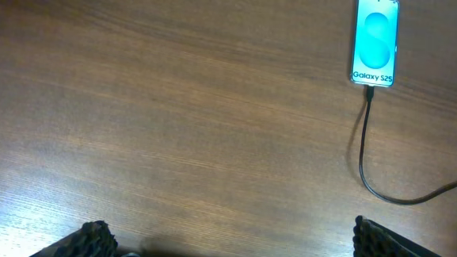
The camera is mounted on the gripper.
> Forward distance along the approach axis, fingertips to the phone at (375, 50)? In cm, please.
About 36.4 cm, forward only.
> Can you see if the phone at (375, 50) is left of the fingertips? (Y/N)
N.
